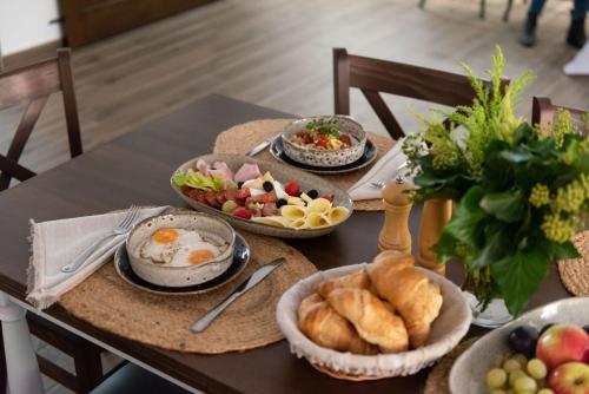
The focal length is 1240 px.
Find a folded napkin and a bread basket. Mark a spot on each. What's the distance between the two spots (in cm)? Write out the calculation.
Folded napkin: pixel (67, 249), depth ~ 184.0 cm
Bread basket: pixel (378, 362), depth ~ 154.6 cm
Offset in the image plane ~ 46.1 cm
Depth offset = 184.0 - 154.6 = 29.4 cm
Straight-line distance = sqrt(offset in the image plane**2 + depth offset**2) = sqrt(46.1**2 + 29.4**2) = 54.7 cm
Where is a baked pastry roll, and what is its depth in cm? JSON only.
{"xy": [408, 295], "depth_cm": 159.9}
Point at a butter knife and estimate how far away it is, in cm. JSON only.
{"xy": [237, 294], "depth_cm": 175.7}
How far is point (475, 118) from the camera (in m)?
1.639
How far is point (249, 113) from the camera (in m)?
2.347
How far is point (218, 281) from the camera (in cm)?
177.1
